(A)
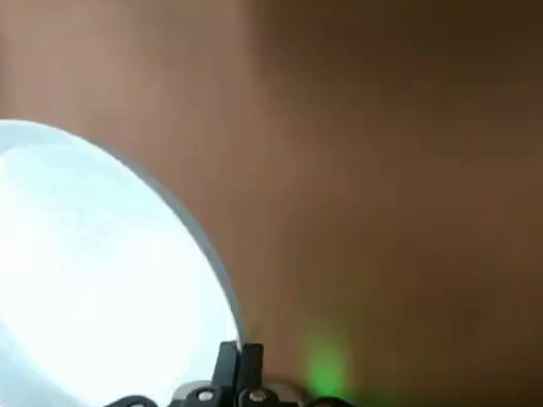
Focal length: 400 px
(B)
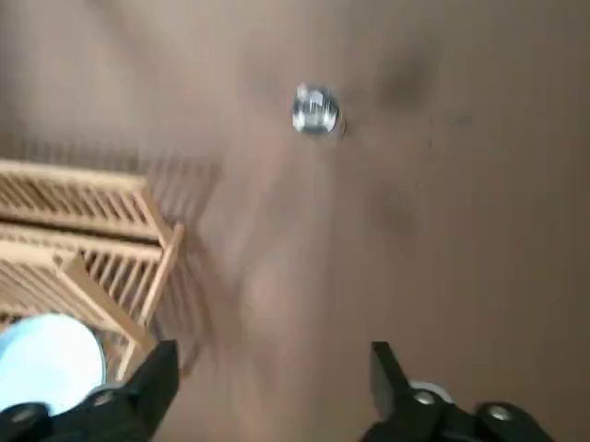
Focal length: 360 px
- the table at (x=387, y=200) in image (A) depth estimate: 35 centimetres
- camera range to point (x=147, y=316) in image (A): 18 centimetres
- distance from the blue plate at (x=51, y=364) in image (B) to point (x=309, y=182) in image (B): 45 centimetres
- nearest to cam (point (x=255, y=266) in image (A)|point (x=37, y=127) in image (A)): point (x=37, y=127) in image (A)
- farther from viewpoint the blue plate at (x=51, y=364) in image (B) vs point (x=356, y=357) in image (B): point (x=356, y=357) in image (B)
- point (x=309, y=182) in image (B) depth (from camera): 56 centimetres
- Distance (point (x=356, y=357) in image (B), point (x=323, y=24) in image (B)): 53 centimetres
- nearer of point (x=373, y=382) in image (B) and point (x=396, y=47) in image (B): point (x=373, y=382) in image (B)
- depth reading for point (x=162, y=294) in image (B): 63 centimetres
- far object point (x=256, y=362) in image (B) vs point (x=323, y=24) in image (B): point (x=256, y=362) in image (B)
